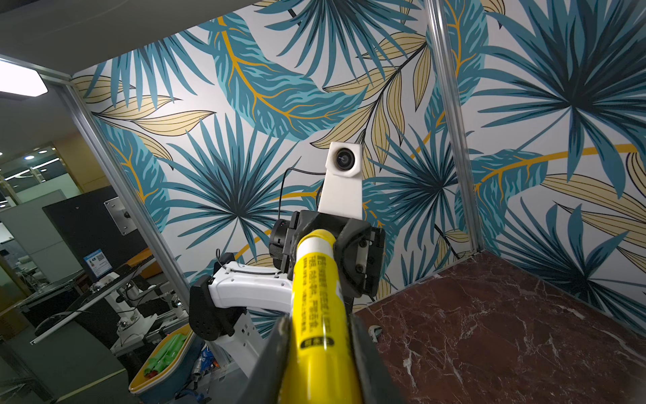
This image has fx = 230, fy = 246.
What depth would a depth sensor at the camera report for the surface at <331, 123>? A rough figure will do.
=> 69 centimeters
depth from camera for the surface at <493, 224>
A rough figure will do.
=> 78 centimeters
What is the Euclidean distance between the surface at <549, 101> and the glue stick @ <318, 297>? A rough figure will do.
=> 70 centimeters
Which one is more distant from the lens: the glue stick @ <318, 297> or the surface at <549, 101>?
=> the surface at <549, 101>
